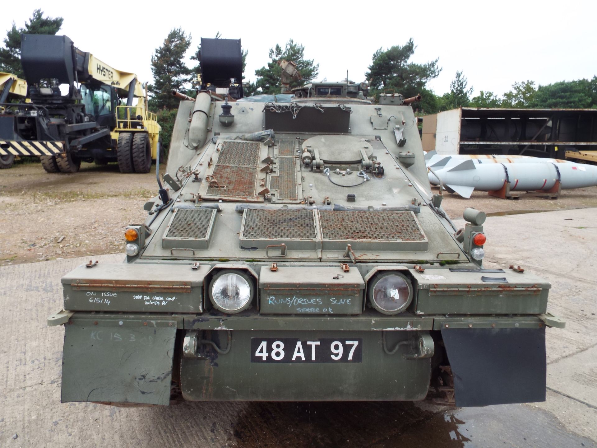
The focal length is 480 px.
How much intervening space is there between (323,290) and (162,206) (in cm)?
167

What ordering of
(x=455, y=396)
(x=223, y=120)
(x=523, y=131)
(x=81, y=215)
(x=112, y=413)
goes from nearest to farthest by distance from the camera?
1. (x=455, y=396)
2. (x=112, y=413)
3. (x=223, y=120)
4. (x=81, y=215)
5. (x=523, y=131)

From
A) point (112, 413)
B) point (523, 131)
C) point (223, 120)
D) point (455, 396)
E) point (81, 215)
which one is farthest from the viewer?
point (523, 131)

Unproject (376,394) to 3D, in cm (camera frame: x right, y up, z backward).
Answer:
(48, -105, -294)

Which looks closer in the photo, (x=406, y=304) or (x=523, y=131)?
(x=406, y=304)

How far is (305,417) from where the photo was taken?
340 centimetres

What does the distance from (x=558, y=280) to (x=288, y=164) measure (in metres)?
4.41

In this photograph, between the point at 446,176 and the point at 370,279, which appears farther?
the point at 446,176

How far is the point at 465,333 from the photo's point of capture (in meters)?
2.80

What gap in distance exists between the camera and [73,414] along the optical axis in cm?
334

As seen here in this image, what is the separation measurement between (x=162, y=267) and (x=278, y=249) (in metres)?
0.75

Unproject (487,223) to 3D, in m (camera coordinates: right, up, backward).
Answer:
(4.03, 0.00, -10.20)

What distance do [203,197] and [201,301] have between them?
1206 mm

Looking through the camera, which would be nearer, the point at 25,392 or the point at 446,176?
the point at 25,392

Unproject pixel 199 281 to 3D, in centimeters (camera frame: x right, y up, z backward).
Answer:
(-55, -32, -264)

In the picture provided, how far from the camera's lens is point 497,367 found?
2816 mm

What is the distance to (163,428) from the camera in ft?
10.6

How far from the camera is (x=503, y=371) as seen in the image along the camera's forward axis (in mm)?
2822

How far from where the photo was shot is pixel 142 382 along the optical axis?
2703mm

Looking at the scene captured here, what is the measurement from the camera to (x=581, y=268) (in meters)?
7.01

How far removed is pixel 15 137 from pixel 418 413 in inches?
501

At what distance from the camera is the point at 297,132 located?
4.82 metres

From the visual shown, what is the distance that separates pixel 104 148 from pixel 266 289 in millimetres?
15025
